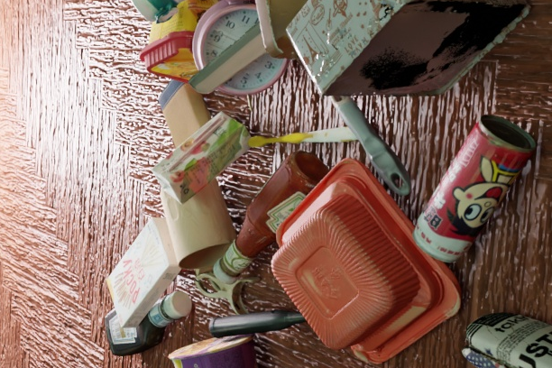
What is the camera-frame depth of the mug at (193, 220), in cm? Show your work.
Edge pixels: (164, 190), (185, 269)
Real size parallel to the image plane ≈ 10.7 cm
Size in the image = √((185 − 164)² + (269 − 190)²) = 82 px
Focal length ≈ 830 px
Distance from the camera = focal length × real size ÷ size in the image = 830 × 10.7 ÷ 82 = 108.3 cm
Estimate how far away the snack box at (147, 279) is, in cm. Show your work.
Edge pixels: (162, 218), (121, 326)
Real size parallel to the image plane ≈ 16.4 cm
Size in the image = √((162 − 121)² + (326 − 218)²) = 116 px
Distance from the camera = focal length × real size ÷ size in the image = 830 × 16.4 ÷ 116 = 117.3 cm
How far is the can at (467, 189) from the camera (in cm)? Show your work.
Edge pixels: (516, 124), (432, 257)
Real size parallel to the image plane ≈ 14.1 cm
Size in the image = √((516 − 432)² + (257 − 124)²) = 157 px
Distance from the camera = focal length × real size ÷ size in the image = 830 × 14.1 ÷ 157 = 74.5 cm
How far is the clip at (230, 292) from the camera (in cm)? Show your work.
Edge pixels: (197, 274), (257, 281)
Real size parallel to the image plane ≈ 7.8 cm
Size in the image = √((257 − 197)² + (281 − 274)²) = 60 px
Distance from the camera = focal length × real size ÷ size in the image = 830 × 7.8 ÷ 60 = 107.9 cm
